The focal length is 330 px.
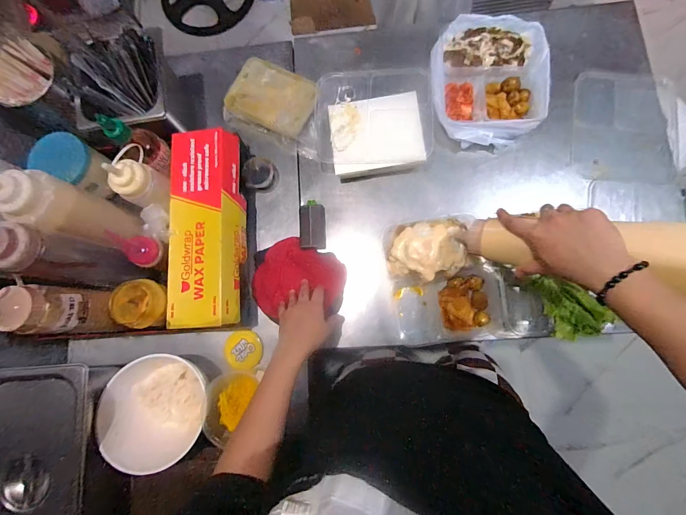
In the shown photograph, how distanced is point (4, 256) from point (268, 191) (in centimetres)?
38.9

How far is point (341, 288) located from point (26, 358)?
0.54 m

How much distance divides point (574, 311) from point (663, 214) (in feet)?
0.80

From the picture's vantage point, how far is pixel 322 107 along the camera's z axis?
0.65 m

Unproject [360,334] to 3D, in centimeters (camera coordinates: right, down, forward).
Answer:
(3.1, 13.9, 59.5)

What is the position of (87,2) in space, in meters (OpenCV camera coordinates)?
(-1.153, -1.151, 1.485)

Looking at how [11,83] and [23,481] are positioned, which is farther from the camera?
[11,83]

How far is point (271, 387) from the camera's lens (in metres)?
0.44

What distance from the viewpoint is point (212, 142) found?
567 millimetres

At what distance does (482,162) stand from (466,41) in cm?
23.8

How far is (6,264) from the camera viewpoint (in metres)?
0.39

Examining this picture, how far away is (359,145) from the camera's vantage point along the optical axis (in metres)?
0.61

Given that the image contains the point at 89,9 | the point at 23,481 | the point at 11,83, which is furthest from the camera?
the point at 89,9

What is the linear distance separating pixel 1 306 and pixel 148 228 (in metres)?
0.20

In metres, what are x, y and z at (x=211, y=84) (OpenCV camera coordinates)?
(-0.282, -0.371, 0.703)

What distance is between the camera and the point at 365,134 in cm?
60.9

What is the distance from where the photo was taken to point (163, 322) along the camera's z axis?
1.738ft

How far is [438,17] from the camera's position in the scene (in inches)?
27.88

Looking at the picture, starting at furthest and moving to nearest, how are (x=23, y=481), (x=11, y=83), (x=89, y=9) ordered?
(x=89, y=9)
(x=11, y=83)
(x=23, y=481)

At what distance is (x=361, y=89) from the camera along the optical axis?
626 mm

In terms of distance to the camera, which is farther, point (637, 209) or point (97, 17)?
point (97, 17)

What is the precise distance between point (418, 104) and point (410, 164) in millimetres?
117

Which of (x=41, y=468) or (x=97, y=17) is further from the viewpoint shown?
(x=97, y=17)
